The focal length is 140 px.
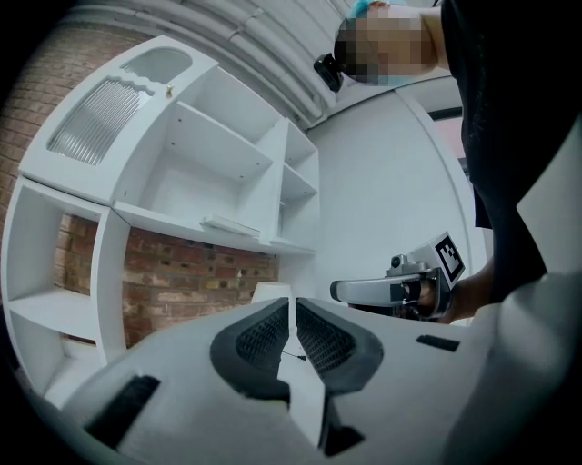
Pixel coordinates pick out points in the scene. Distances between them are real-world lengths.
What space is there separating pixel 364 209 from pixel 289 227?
0.551m

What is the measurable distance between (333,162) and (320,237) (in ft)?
2.301

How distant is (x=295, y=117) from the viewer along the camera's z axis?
1306 mm

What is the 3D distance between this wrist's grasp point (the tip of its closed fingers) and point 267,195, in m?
0.434

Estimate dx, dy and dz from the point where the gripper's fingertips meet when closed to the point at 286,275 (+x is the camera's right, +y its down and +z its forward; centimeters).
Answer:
(-3.9, 18.9, 62.7)

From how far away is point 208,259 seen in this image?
557 mm

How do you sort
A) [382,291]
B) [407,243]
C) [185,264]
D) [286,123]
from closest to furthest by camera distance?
[382,291], [185,264], [286,123], [407,243]

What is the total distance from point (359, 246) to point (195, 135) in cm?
103.3

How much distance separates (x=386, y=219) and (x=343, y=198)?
1.192ft

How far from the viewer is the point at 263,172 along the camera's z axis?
21.26 inches

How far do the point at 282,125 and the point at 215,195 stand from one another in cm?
46.1

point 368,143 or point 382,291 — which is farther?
point 368,143

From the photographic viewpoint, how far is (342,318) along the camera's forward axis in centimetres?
7.4

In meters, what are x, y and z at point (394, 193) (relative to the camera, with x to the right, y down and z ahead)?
(0.684, -0.257, 0.785)

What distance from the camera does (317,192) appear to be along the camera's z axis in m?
0.712

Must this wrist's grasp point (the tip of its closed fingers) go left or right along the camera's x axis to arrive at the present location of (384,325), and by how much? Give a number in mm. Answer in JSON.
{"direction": "right", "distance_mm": 44}

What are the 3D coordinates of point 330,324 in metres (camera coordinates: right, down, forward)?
(0.022, 0.054, 0.070)

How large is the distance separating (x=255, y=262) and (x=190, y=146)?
0.632m

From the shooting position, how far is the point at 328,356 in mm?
67

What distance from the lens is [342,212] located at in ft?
3.291

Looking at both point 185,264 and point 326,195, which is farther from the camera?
point 326,195

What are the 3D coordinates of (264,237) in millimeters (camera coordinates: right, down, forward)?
(-93, 18, 444)

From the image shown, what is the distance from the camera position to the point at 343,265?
0.915 meters

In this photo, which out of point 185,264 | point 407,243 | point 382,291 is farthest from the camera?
point 407,243

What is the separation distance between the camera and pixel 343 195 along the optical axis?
102.4 centimetres

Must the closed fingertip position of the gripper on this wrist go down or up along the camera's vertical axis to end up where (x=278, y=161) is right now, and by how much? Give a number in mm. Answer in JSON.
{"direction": "up", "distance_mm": 334}
